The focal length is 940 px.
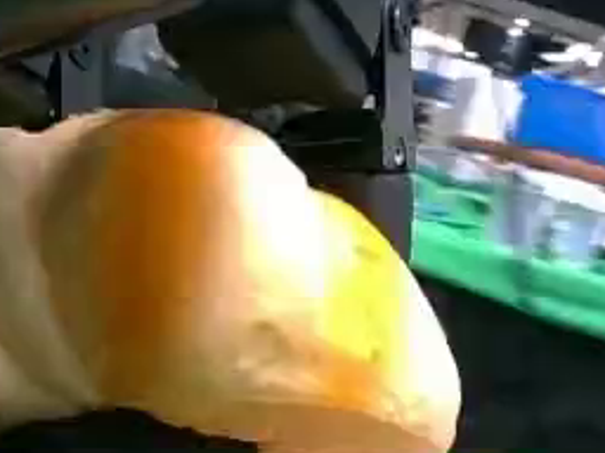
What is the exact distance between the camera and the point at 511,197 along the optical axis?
0.842m

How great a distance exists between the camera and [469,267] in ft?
2.678

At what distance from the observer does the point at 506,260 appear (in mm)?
815

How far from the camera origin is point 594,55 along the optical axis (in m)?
5.639

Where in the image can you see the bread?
(152, 279)

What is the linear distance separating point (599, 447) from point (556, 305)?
140 mm

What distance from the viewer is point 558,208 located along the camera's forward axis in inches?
33.48

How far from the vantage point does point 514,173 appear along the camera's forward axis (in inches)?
34.63

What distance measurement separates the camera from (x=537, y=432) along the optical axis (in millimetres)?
838

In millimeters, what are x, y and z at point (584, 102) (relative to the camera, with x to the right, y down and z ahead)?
(280, -124, 931)

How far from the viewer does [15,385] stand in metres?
0.090

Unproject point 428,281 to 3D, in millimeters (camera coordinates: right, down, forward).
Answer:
(110, 49, 821)
